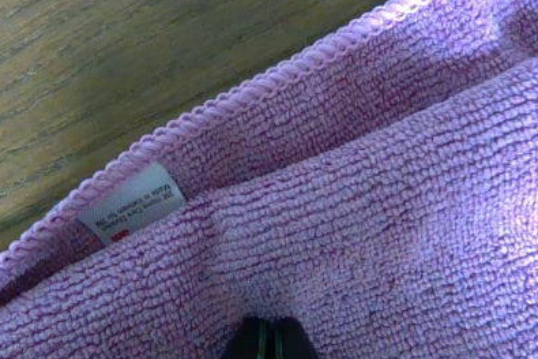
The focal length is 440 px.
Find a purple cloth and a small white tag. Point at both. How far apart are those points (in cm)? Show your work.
Purple cloth: at (439, 180), depth ≈ 8.1 cm
Small white tag: at (146, 198), depth ≈ 9.0 cm
Gap in the image plane ≈ 5.6 cm
Depth gap = 9.0 - 8.1 = 0.9 cm
Distance = sqrt(gap in the image plane^2 + depth gap^2) = sqrt(5.6^2 + 0.9^2) = 5.7 cm
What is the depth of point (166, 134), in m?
0.09
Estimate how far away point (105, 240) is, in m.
0.09
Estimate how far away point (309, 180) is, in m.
0.08
